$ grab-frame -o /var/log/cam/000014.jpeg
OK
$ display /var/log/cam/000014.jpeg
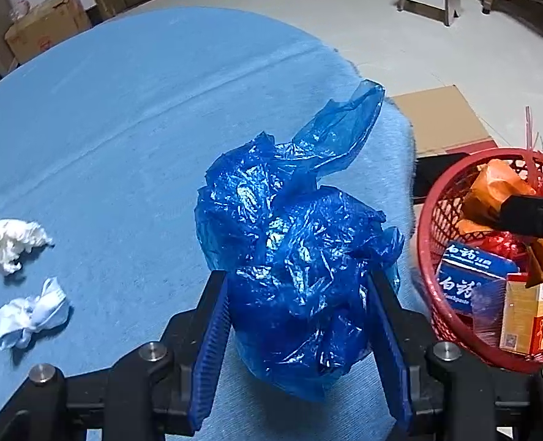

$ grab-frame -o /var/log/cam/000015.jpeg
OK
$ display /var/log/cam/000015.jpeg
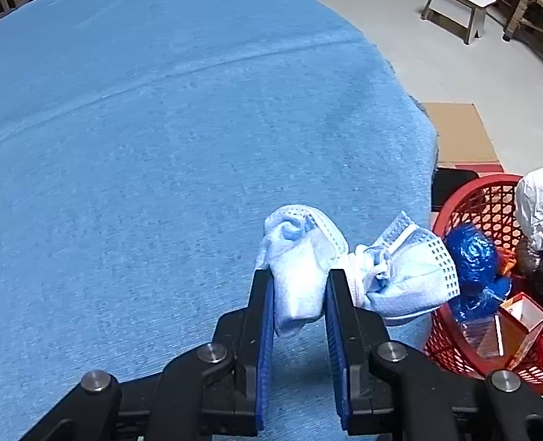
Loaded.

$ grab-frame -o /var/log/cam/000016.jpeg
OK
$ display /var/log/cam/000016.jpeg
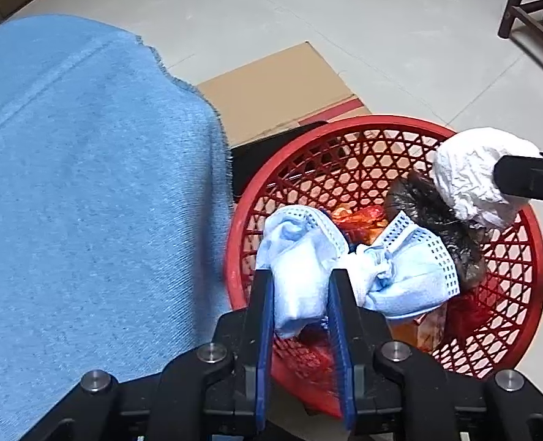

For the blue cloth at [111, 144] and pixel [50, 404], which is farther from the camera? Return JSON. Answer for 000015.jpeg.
{"answer": "blue cloth at [111, 144]"}
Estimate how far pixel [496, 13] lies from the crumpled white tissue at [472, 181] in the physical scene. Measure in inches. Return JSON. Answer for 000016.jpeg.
{"answer_in": 58.4}
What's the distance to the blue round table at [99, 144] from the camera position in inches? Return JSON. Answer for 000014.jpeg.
{"answer_in": 15.2}
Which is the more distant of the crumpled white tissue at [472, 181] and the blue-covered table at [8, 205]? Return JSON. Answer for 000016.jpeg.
{"answer": "blue-covered table"}
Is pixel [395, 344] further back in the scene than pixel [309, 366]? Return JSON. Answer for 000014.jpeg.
{"answer": false}
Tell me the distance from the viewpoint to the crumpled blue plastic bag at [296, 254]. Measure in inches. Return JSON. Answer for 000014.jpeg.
{"answer_in": 4.4}
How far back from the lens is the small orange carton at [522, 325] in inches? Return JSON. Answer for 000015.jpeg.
{"answer_in": 12.3}
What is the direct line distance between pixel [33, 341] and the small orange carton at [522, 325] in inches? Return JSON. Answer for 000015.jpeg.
{"answer_in": 17.3}
